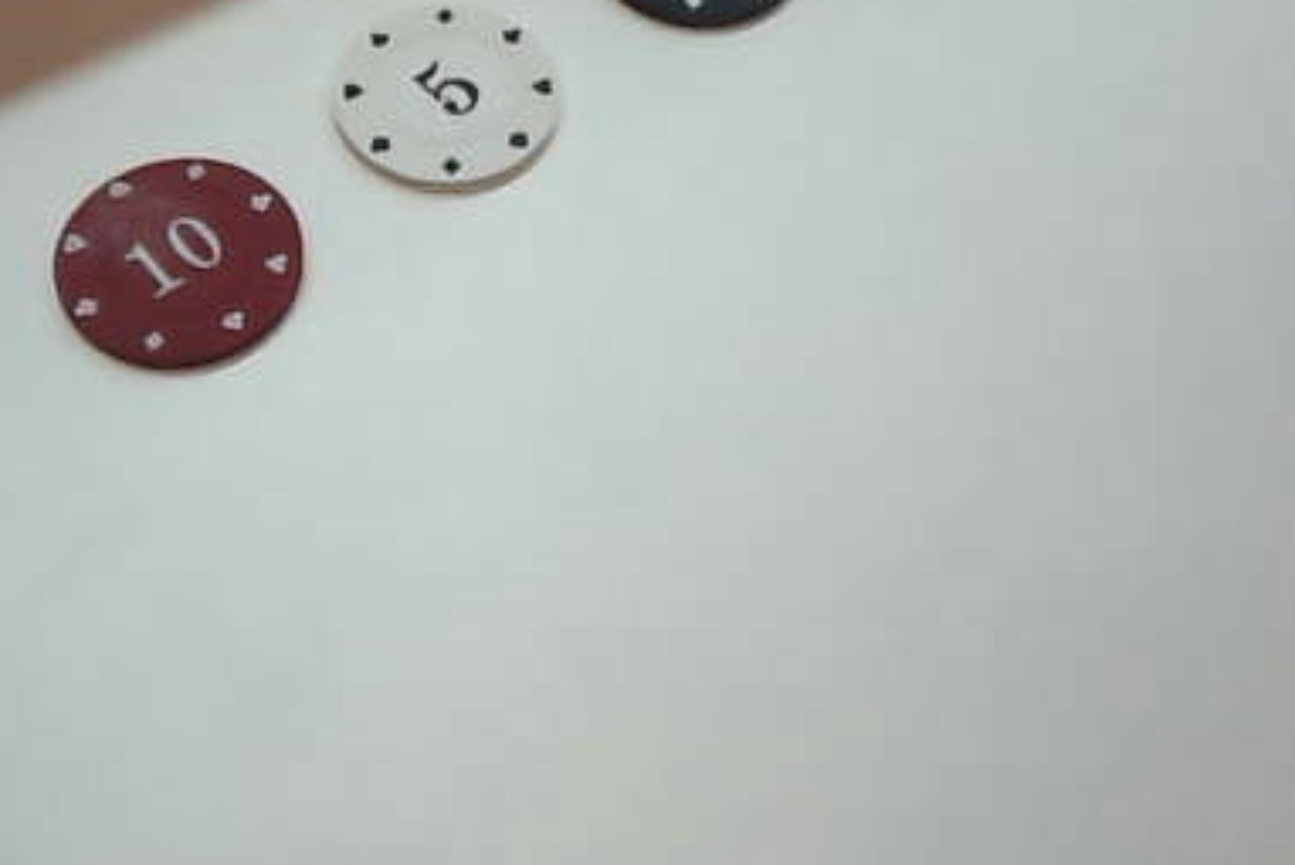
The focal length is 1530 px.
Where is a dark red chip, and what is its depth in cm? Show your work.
Pixel: (174, 266)
Opposite edges: (55, 264), (300, 264)
Apparent span = 300 − 55 = 245 px
Physical span ≈ 3.8 cm
Distance = focal length × physical span / apparent span = 1530 × 3.8 / 245 = 23.7 cm
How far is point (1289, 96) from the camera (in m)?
0.26
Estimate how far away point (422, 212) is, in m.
0.25
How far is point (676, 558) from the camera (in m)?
0.22
